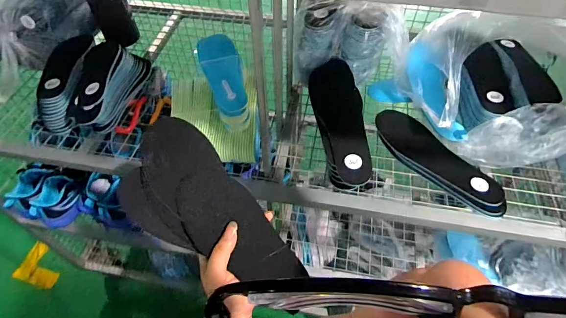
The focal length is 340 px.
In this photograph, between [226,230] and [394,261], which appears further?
[394,261]

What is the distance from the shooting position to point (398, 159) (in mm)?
625

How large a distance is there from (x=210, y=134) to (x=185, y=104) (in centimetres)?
7.8

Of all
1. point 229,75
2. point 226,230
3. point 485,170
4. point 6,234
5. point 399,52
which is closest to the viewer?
point 226,230

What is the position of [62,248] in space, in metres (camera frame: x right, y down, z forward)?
(-0.733, 0.297, 1.146)

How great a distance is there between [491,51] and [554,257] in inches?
18.19

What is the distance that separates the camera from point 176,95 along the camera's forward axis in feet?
2.05

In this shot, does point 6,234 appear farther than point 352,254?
Yes

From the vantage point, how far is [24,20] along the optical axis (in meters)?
0.71

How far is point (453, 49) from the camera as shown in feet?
1.92

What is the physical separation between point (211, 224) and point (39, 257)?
132.6cm

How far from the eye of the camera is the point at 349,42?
2.149ft

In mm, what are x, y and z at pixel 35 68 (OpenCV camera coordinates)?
(-561, -205, 780)

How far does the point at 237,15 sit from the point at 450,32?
0.55 meters

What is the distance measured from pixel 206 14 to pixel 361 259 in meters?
0.84

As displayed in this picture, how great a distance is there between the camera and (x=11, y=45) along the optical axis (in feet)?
2.38

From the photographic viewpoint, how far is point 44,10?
725 mm

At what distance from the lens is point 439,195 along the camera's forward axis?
582 millimetres

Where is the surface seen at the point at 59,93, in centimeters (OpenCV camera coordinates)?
(-41.7, -12.2, 64.4)

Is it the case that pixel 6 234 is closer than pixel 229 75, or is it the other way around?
pixel 229 75

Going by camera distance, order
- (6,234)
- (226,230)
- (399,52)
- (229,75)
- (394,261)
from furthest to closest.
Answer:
(6,234)
(394,261)
(399,52)
(229,75)
(226,230)

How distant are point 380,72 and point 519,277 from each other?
1.819ft

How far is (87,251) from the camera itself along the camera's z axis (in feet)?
4.05
